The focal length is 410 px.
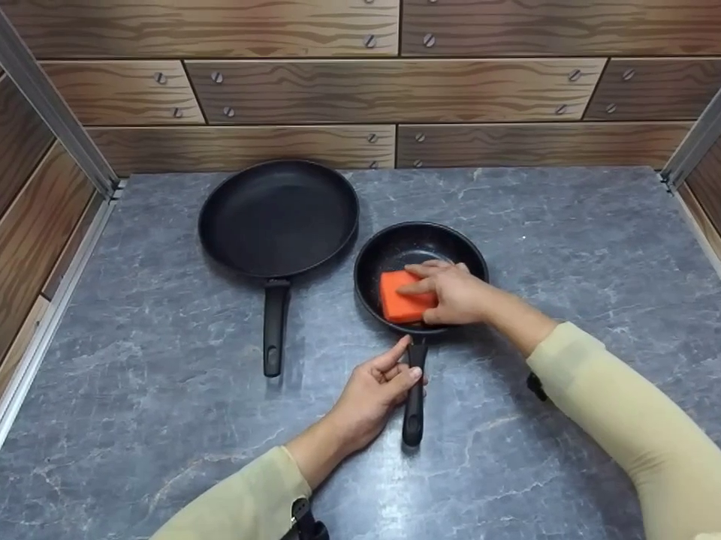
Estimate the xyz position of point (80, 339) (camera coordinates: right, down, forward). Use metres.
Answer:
(-0.426, 0.106, 0.659)

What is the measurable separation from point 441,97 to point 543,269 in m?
0.355

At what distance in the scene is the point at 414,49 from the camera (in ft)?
2.124

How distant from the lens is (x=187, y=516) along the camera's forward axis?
421 mm

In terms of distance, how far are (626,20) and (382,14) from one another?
1.252ft

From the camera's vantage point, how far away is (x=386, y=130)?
0.778 m

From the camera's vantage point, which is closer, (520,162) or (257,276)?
(257,276)

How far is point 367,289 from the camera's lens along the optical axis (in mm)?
678

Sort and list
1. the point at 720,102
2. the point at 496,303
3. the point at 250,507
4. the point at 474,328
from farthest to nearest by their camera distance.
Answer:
the point at 720,102
the point at 474,328
the point at 496,303
the point at 250,507

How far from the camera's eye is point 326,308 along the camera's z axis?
2.188 feet

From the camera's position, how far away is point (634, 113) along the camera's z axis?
73.3 cm

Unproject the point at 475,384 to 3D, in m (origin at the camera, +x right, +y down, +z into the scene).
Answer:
(0.168, 0.166, 0.586)

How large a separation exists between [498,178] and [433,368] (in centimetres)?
43.6

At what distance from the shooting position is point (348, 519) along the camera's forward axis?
50.3 cm

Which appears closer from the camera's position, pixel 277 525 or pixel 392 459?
pixel 277 525

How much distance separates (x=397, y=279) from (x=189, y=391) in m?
0.350

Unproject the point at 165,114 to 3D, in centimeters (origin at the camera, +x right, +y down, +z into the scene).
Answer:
(-35.0, -28.3, 75.8)

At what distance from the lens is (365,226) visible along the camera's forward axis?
76.1 centimetres

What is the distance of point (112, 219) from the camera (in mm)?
811

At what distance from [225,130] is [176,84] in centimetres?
10.8

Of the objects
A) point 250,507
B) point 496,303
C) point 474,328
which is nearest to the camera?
point 250,507

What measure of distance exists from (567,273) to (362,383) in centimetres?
41.3

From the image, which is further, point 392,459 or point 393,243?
point 393,243
